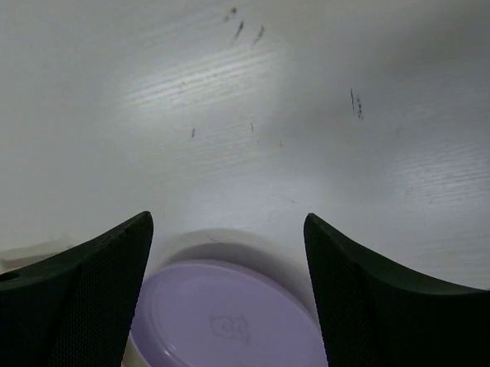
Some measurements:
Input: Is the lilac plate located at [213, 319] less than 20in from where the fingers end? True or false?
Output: true
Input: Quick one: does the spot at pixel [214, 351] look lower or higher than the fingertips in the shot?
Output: lower
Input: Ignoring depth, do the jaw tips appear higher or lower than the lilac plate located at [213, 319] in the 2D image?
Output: higher
